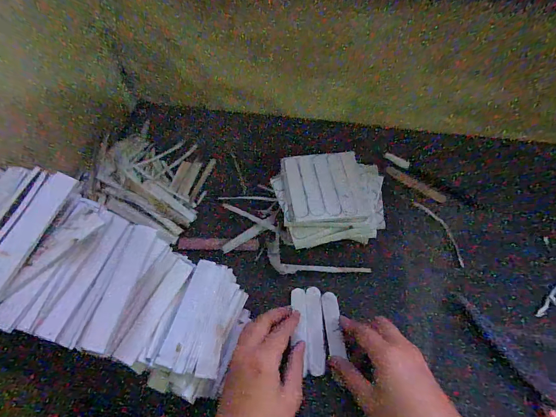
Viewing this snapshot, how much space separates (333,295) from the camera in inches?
14.57

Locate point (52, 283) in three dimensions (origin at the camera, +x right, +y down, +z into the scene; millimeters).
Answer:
(-175, 58, 240)

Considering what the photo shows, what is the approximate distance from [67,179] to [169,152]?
239 mm

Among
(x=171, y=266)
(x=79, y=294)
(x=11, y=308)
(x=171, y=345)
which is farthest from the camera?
(x=171, y=266)

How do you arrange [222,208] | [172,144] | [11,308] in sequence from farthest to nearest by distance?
[172,144] > [222,208] > [11,308]

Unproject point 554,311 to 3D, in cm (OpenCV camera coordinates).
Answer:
(29.3, 11.0, 36.0)

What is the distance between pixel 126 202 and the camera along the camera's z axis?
41.4 cm

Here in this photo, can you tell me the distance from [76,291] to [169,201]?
19.7cm

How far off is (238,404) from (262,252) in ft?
0.533

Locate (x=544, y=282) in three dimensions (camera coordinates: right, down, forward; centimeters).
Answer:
(29.6, 8.2, 37.6)

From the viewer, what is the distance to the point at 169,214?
1.376ft

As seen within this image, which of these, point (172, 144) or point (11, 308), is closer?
point (11, 308)

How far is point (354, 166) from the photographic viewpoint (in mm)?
416

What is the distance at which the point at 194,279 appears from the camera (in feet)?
1.063

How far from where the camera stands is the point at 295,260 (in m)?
0.392

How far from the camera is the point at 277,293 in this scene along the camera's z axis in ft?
1.212

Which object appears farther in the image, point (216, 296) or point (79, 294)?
point (216, 296)

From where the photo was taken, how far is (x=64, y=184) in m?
0.255

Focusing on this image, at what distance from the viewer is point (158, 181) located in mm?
451

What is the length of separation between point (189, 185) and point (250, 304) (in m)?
0.197

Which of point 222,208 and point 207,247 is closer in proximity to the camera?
point 207,247

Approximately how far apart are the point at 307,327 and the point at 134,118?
37.3cm

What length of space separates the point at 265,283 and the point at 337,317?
0.088 metres
